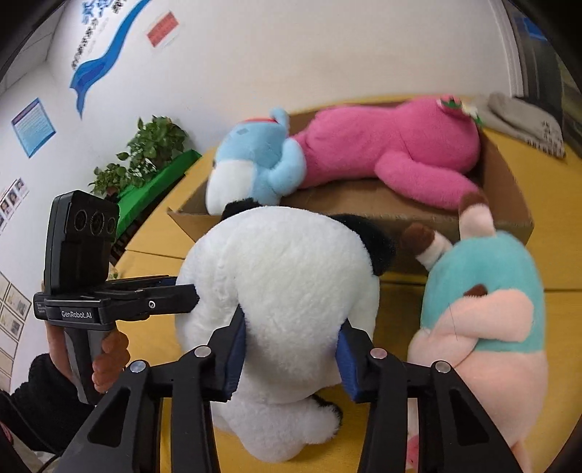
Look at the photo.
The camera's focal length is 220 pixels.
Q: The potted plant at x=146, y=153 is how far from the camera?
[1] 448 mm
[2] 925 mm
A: [2]
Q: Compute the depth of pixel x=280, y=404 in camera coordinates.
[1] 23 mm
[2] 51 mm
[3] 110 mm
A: [3]
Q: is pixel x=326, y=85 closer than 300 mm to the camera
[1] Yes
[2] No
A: [2]
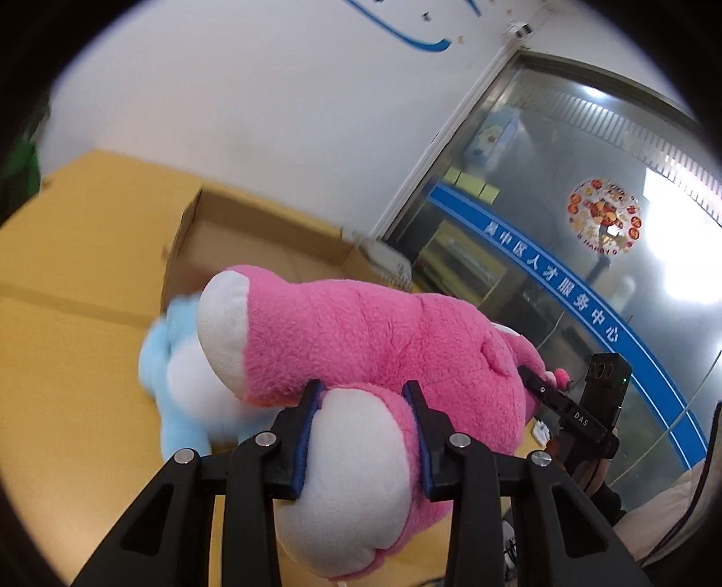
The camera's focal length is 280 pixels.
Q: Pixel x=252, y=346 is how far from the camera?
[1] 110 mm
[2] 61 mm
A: [1]
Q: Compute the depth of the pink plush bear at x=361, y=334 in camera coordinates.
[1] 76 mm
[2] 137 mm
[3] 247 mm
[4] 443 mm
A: [2]
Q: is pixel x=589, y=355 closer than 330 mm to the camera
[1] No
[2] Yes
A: [1]
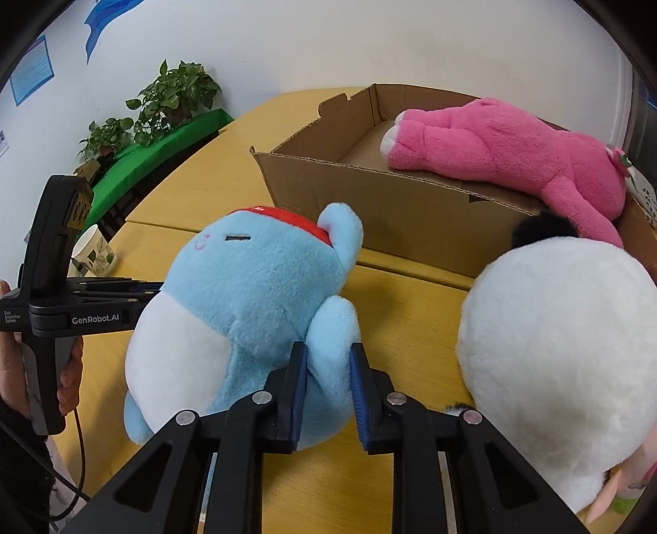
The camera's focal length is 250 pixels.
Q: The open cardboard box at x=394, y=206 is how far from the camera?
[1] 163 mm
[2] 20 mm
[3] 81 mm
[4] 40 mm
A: [1]
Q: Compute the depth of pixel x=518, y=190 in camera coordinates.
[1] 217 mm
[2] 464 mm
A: [1]
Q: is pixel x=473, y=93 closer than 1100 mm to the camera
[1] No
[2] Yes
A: [2]
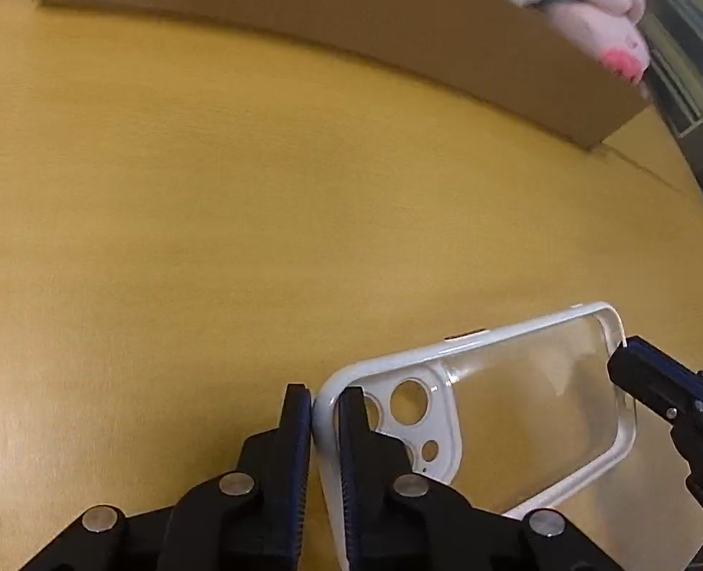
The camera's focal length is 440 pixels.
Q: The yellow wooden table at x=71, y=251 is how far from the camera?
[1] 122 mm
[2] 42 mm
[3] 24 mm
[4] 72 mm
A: [1]
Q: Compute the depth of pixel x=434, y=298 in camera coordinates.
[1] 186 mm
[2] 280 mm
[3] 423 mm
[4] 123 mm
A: [1]
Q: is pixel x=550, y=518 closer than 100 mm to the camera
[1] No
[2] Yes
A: [2]
